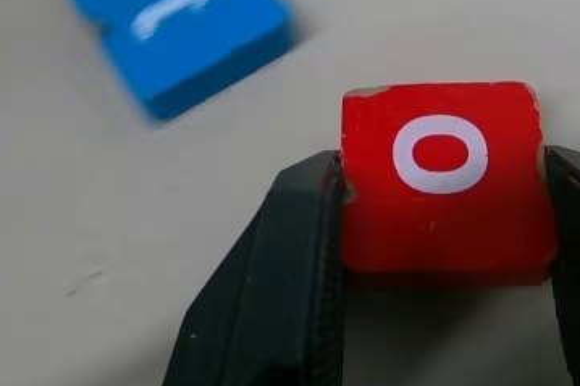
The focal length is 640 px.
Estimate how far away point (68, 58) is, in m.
0.122
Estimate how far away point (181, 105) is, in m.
0.113
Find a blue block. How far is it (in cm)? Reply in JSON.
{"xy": [186, 20], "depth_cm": 11.6}
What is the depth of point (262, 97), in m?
0.116
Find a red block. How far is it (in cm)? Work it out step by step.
Pixel: (448, 205)
Endpoints: (348, 187), (545, 183)
Apparent size = √((545 − 348)² + (187 − 183)²) = 197 px
Real size ≈ 2.8 cm
Depth = focal length × real size ÷ apparent size = 640 × 2.8 ÷ 197 = 9.1 cm
